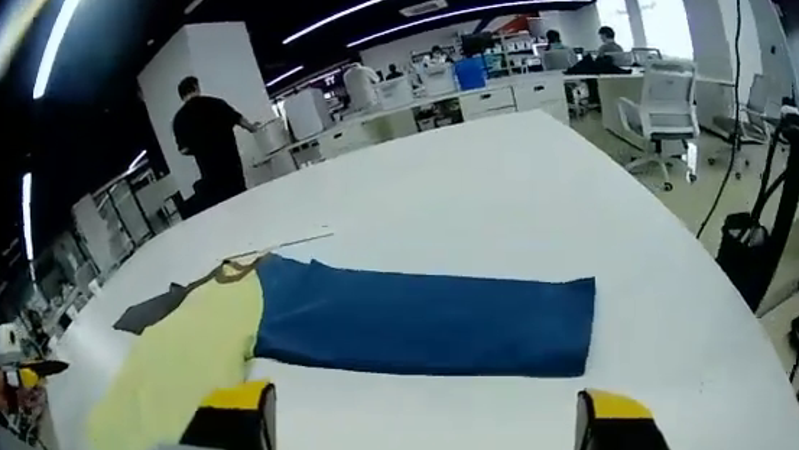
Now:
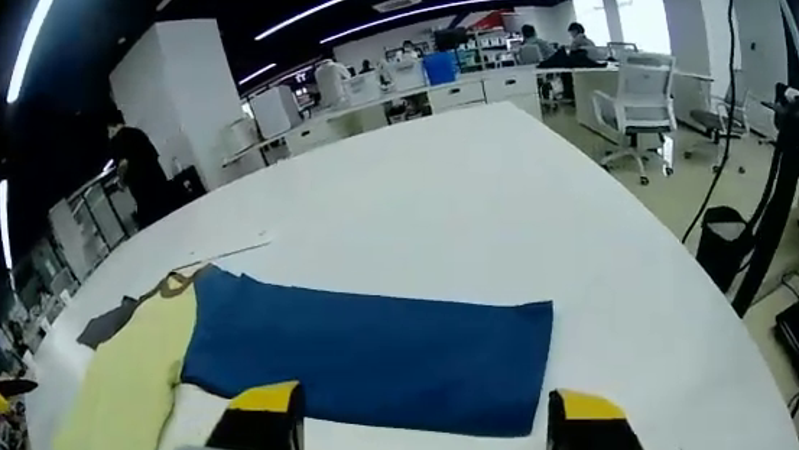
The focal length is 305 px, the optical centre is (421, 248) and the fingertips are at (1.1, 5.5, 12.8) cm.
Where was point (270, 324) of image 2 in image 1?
[342, 303]
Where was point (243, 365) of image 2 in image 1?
[319, 337]
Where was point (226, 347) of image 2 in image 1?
[299, 324]
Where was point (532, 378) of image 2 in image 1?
[581, 336]
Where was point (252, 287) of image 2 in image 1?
[321, 271]
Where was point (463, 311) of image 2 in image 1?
[516, 286]
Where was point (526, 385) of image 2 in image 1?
[576, 341]
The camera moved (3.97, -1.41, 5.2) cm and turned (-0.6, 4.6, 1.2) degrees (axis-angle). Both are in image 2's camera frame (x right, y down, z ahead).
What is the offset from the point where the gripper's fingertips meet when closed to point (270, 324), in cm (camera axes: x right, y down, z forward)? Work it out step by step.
In image 1: (342, 303)
Lens distortion: too large to triangulate
Depth ≈ 23.7 cm
Right of the camera ≈ -13.1 cm
Down from the camera ≈ 6.6 cm
Offset = (right, down, depth) − fingertips = (-13.1, 6.6, 23.7) − (1.1, 5.5, 12.8) = (-14.2, 1.1, 10.9) cm
Is that point where the fingertips would close? no
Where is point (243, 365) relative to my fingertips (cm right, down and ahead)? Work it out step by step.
In image 1: (319, 337)
Lens distortion: too large to triangulate
Depth ≈ 20.1 cm
Right of the camera ≈ -14.2 cm
Down from the camera ≈ 9.3 cm
Offset = (right, down, depth) − fingertips = (-14.2, 9.3, 20.1) − (1.1, 5.5, 12.8) = (-15.3, 3.8, 7.3) cm
Is that point where the fingertips would close? no
